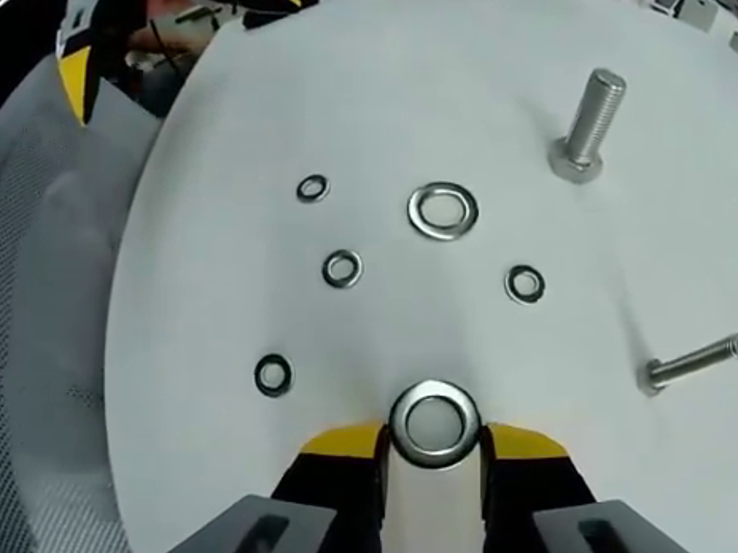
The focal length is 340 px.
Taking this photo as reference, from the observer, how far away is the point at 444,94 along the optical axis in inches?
8.08

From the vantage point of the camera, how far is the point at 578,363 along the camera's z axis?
11.8 cm

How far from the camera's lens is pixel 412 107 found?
7.96 inches

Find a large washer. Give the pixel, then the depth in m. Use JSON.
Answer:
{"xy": [436, 423], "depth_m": 0.119}

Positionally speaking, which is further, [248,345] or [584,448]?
[248,345]

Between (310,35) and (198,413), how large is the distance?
351 millimetres

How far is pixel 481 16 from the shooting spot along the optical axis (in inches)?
10.80

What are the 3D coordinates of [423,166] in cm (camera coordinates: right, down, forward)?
(2.9, -6.1, 17.6)

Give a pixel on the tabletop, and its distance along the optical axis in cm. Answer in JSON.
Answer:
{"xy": [379, 69], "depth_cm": 23.2}

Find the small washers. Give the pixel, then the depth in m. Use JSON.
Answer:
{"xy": [342, 267], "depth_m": 0.156}

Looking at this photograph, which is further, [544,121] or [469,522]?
[544,121]

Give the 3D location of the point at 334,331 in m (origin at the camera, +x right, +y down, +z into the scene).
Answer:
(-0.015, 0.023, 0.143)

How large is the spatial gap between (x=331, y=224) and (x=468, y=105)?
4.89 inches

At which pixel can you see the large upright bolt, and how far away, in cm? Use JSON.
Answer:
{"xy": [590, 123], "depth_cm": 13.1}

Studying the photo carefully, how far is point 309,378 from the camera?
0.135 metres

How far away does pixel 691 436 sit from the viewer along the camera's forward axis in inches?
3.48

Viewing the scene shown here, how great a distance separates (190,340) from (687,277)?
0.266 meters

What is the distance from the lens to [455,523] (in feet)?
0.329

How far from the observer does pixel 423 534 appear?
100 millimetres

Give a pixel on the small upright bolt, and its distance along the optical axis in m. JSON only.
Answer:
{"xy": [694, 363], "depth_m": 0.077}

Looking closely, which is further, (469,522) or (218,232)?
(218,232)

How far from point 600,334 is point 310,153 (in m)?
0.185
